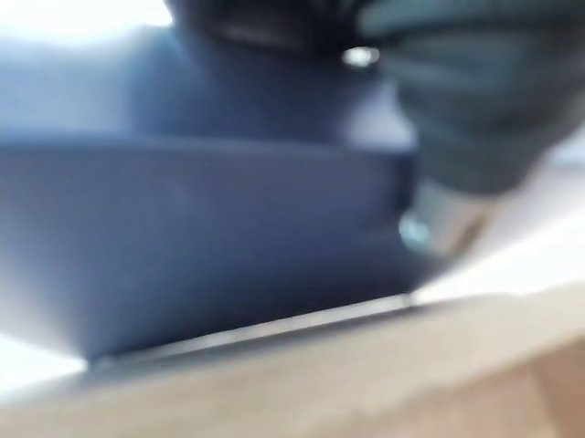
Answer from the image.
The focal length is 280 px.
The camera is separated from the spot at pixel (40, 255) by 10.8 centimetres.
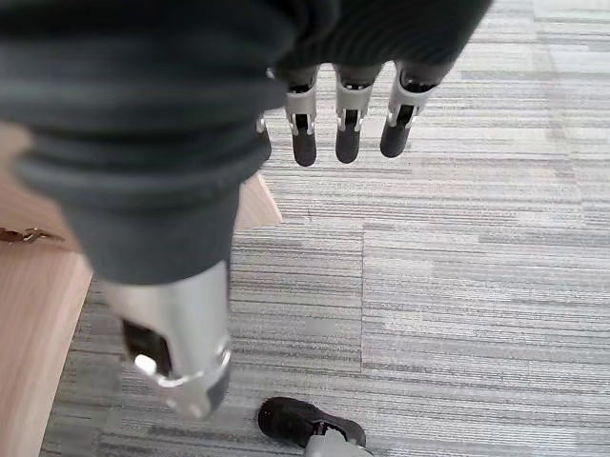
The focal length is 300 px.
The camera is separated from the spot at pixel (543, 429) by 46.6 centimetres.
